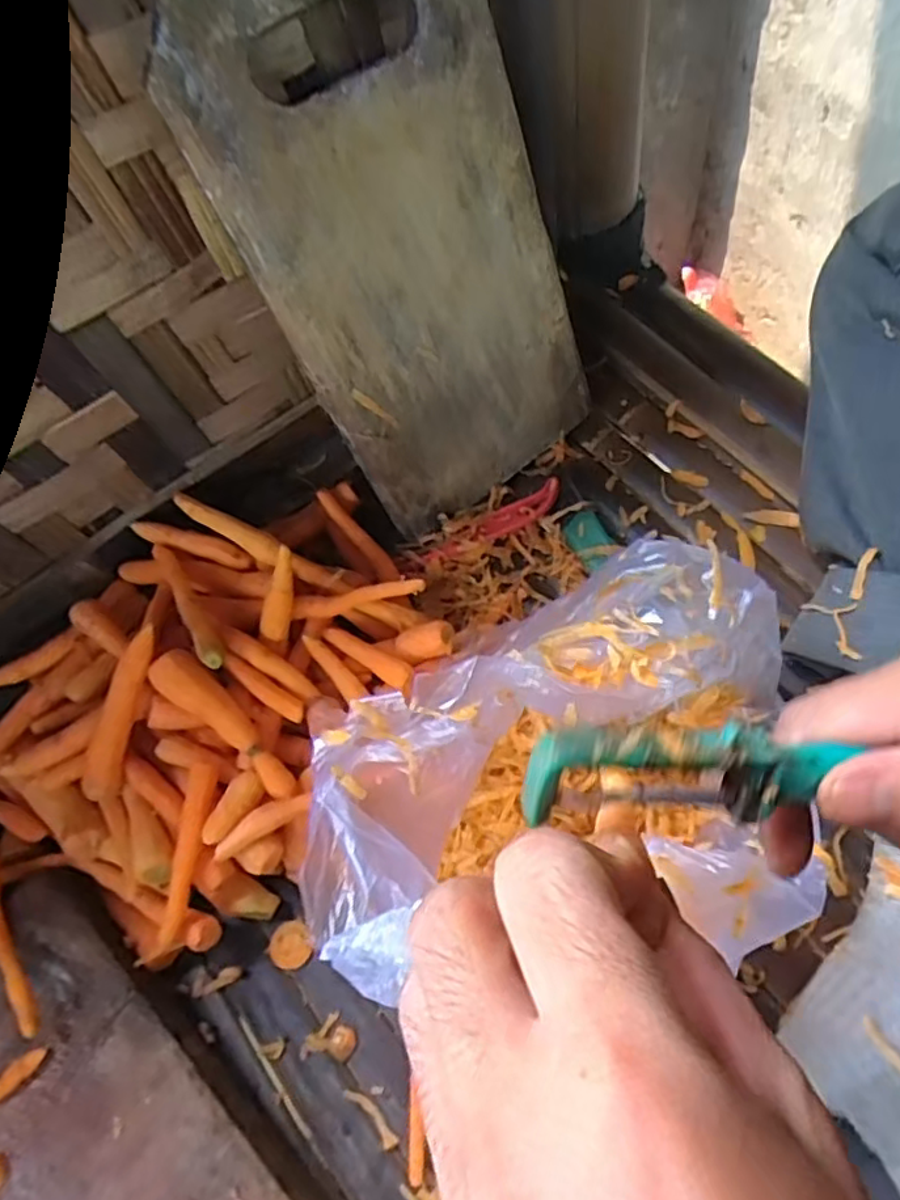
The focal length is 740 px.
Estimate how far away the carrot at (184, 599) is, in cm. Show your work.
Endpoints: (165, 547), (219, 668)
True size: about 7.2 cm
Size in pixels = sqrt((219 - 165)^2 + (668 - 547)^2) = 133 px
Depth = focal length * true size / size in pixels = 740 * 7.2 / 133 = 40.1 cm
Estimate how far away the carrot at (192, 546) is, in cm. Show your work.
Endpoints: (131, 526), (254, 563)
True size: about 7.5 cm
Size in pixels = sqrt((254 - 131)^2 + (563 - 526)^2) = 128 px
Depth = focal length * true size / size in pixels = 740 * 7.5 / 128 = 43.4 cm
